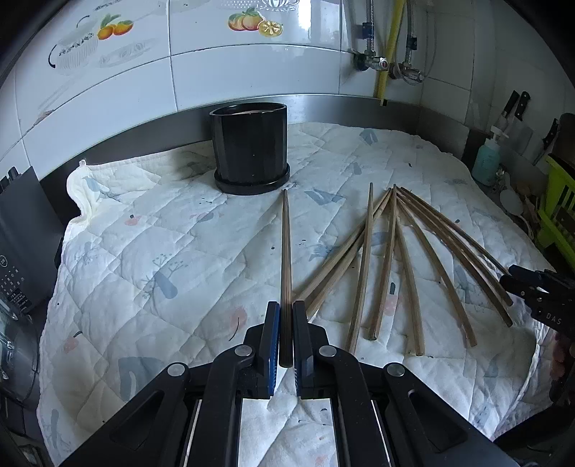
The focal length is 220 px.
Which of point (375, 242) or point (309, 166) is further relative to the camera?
point (309, 166)

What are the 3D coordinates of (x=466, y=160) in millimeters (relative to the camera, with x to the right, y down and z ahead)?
(481, -240, 414)

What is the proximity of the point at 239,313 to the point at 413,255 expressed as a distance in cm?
17.9

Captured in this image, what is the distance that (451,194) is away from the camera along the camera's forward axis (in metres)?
0.30

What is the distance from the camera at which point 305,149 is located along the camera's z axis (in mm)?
382

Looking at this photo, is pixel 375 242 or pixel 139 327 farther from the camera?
pixel 375 242

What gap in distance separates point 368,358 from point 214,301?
12.7cm

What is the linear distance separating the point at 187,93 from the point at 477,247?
19.30 inches

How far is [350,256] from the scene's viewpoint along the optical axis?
20.1cm

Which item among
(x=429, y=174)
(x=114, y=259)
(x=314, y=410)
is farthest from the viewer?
(x=429, y=174)

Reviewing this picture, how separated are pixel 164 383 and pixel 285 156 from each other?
0.29 meters

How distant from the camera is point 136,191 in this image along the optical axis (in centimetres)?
29.6

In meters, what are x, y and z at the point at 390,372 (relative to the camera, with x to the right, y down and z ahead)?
(0.033, 0.039, 0.057)

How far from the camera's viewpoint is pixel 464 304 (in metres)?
0.16

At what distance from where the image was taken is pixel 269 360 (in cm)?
6.9

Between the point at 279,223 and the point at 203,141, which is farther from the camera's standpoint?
the point at 203,141

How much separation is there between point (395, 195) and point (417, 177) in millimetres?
117

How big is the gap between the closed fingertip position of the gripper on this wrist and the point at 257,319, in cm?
4.1

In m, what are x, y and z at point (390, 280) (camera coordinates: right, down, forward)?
(0.093, 0.028, 0.184)

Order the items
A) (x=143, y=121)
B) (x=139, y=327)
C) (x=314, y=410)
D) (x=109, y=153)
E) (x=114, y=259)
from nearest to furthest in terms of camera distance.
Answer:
1. (x=314, y=410)
2. (x=139, y=327)
3. (x=114, y=259)
4. (x=109, y=153)
5. (x=143, y=121)

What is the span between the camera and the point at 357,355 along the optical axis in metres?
0.14

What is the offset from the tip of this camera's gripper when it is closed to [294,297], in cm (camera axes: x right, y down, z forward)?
(0.5, 0.3, 4.3)

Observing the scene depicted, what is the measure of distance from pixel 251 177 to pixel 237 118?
8.1 cm

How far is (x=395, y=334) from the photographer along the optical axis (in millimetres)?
148

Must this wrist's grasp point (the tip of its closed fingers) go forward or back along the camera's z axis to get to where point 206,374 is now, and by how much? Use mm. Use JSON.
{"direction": "back", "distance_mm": 67}

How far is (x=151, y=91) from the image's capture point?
0.778 feet

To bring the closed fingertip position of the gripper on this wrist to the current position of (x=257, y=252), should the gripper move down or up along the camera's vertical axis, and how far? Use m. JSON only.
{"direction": "up", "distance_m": 0.032}
